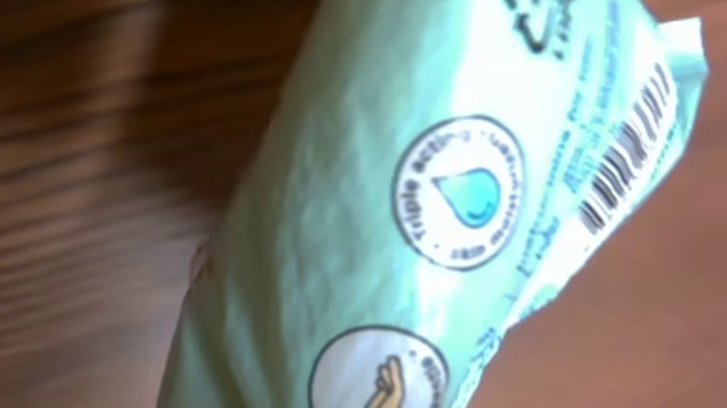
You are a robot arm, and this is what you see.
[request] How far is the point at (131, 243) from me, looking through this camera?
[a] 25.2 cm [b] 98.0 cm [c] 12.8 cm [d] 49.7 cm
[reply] c
